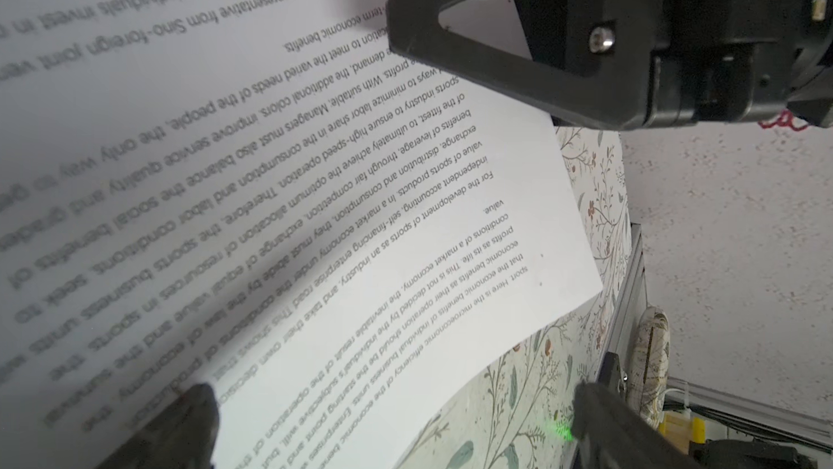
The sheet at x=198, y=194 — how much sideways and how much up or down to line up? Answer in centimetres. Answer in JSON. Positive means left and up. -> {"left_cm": 5.1, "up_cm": 4.3}
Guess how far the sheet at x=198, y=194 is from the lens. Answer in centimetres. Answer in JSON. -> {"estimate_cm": 9.7}
